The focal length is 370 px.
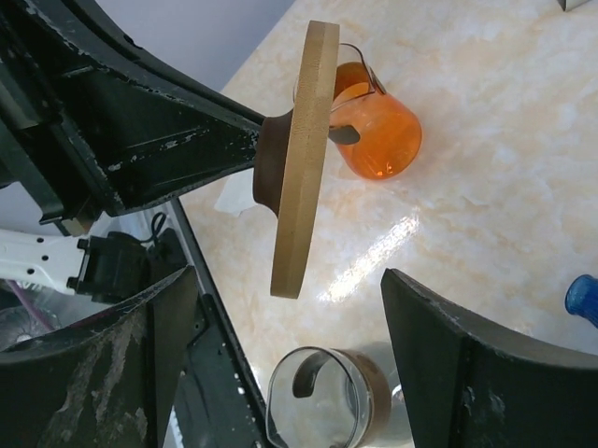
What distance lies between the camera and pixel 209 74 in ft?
2.184

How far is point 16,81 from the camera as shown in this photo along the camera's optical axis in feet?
0.405

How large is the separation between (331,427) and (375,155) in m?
0.256

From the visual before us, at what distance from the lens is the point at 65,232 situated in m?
0.152

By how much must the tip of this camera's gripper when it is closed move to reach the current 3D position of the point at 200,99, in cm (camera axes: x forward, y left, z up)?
(1.0, 3.9, 7.6)

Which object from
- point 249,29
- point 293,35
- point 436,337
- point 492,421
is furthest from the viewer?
point 249,29

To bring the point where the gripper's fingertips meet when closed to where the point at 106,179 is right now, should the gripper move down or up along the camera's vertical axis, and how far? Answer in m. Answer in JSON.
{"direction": "up", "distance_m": 0.040}

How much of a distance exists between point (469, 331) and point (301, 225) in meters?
0.060

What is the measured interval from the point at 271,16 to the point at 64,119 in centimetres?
60.4

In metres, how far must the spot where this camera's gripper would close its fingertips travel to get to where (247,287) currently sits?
0.338

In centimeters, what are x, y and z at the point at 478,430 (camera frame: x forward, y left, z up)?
(7.2, -3.6, -4.1)

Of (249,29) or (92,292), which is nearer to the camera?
(92,292)

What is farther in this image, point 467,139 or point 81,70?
point 467,139

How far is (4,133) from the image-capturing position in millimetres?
130

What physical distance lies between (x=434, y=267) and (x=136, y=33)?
56.0 cm

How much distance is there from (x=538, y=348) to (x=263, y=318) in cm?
39.5

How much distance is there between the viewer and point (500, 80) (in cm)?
36.1

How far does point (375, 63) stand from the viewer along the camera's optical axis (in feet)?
1.508

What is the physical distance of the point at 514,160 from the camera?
33.3 cm

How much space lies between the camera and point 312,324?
0.405 m

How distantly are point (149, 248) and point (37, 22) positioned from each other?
0.507 meters

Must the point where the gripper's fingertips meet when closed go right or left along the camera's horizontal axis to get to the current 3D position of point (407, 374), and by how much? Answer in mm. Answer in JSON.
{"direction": "right", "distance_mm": 38}

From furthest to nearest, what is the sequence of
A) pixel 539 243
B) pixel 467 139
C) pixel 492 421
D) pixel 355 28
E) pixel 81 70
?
pixel 355 28 > pixel 467 139 > pixel 539 243 > pixel 81 70 > pixel 492 421

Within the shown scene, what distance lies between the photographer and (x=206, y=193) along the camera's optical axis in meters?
0.581

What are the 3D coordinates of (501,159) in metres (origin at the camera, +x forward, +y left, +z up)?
(0.340, -0.189, 0.064)

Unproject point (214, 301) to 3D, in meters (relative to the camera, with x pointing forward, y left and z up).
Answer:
(0.506, 0.117, -0.102)
